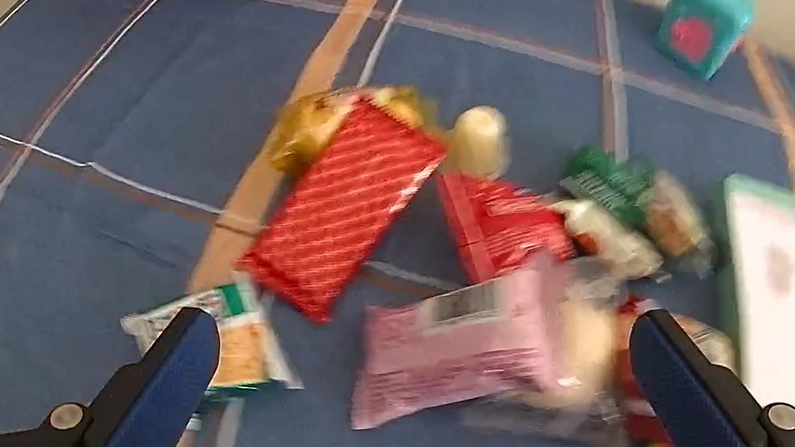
The red wafer pack at x=376, y=163 is at a depth of 266 millimeters.
A ruler laid along the red wafer pack at x=376, y=163 would read about 116 millimeters.
Measured from the camera, the pink packet is 185 millimeters away.
Side to side, the width of the red wafer pack at x=376, y=163 is about 56 millimeters.
